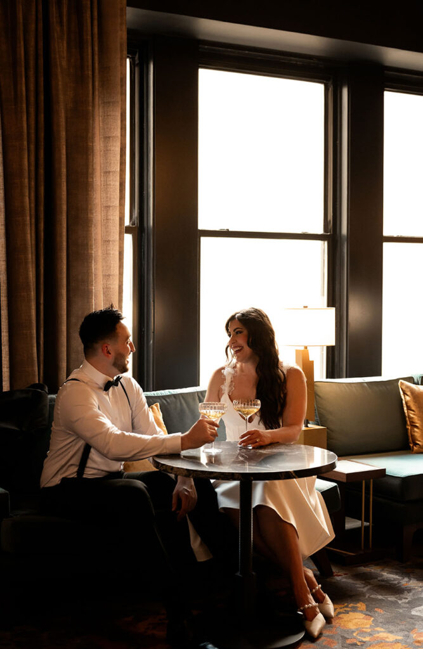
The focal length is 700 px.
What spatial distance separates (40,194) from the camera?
368 cm

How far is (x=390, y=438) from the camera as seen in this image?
4.23 m

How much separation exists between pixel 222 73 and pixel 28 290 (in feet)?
6.63

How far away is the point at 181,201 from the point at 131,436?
6.84ft

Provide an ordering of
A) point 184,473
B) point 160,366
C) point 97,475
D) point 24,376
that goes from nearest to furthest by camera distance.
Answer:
1. point 184,473
2. point 97,475
3. point 24,376
4. point 160,366

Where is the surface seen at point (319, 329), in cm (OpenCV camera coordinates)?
(63, 3, 406)

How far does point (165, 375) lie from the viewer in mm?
4305

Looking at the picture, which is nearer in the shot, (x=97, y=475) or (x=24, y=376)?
(x=97, y=475)

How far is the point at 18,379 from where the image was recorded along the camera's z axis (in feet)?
11.8

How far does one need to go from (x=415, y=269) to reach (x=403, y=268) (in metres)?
0.12

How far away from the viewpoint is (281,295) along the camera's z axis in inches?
188

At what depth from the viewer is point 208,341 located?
4.60 meters

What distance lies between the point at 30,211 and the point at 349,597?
95.7 inches

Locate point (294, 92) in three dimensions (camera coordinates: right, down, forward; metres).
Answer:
(0.57, -1.59, 4.80)

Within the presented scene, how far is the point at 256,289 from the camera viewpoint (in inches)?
185

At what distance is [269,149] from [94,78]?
4.51 ft

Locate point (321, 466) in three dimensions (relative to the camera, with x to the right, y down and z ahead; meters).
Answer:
(0.38, 0.48, 2.40)

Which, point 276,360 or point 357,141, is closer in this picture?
point 276,360

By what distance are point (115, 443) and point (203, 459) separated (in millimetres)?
344

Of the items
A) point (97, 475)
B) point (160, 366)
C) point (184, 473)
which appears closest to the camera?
point (184, 473)

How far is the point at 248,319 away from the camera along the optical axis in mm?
3131

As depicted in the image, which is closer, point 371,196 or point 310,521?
point 310,521

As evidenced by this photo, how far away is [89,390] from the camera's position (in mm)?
2697
